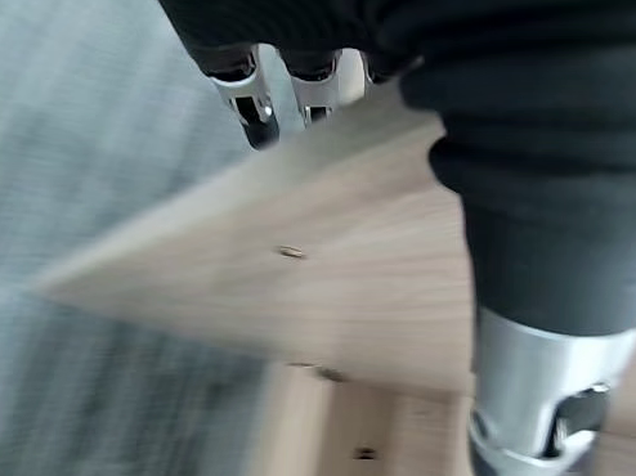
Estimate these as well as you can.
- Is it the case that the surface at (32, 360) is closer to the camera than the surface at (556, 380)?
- no
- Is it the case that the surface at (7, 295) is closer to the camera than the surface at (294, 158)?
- no
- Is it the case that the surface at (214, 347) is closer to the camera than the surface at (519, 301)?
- no
